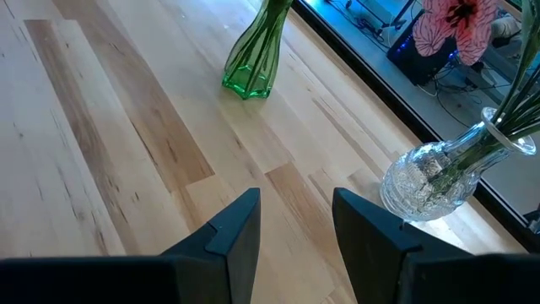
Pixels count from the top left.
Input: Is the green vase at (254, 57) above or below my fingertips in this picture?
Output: Above.
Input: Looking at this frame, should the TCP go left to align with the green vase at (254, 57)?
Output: yes
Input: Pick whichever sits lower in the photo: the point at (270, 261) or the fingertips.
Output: The point at (270, 261).
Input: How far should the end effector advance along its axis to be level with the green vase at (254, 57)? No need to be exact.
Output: Approximately 21 centimetres.
